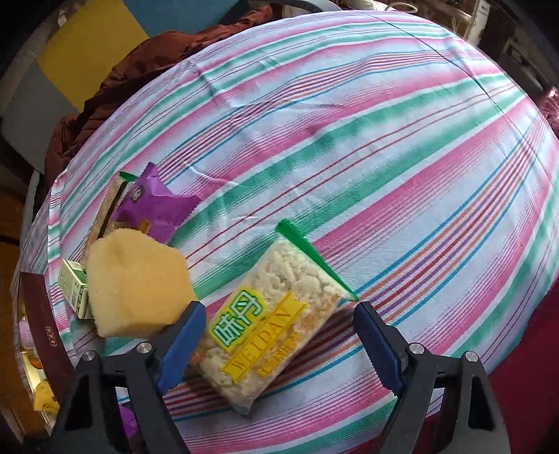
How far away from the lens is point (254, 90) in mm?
168

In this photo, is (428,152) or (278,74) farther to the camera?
(278,74)

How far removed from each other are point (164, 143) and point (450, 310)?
276 mm

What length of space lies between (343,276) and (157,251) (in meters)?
0.108

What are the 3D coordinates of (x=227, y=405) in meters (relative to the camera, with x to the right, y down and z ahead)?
(-0.035, 0.110, 0.114)

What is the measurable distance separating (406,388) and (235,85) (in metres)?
0.263

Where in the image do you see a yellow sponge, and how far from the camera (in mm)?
[136, 279], 89 mm

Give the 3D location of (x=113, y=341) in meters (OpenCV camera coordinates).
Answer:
(-0.153, 0.090, 0.141)

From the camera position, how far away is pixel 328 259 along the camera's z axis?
125 millimetres

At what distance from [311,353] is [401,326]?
0.187 feet

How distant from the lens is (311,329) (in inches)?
4.12

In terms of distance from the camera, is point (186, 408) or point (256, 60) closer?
point (186, 408)

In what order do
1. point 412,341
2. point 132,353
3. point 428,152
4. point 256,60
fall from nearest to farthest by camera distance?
point 132,353 → point 412,341 → point 428,152 → point 256,60

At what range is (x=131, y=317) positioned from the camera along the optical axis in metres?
0.080

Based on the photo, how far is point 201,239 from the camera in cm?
14.5

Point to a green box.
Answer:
[75,290]

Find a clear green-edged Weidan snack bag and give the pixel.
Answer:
(276,321)

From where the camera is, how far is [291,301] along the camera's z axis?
0.109m

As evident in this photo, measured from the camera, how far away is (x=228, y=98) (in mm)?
172

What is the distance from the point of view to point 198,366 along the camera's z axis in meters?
0.112
